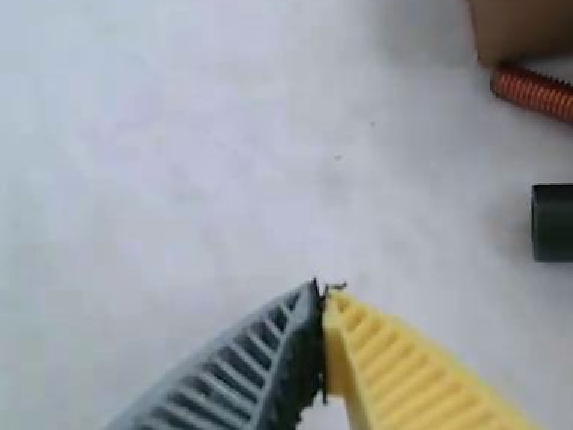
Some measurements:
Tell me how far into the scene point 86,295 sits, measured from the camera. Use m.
0.201m or so.

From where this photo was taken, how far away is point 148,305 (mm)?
The depth is 193mm.

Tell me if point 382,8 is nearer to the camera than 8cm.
No

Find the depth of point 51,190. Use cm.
I'd say 21.8cm.

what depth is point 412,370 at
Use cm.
10.6cm, roughly.

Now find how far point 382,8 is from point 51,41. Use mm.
Roughly 116mm in a straight line.

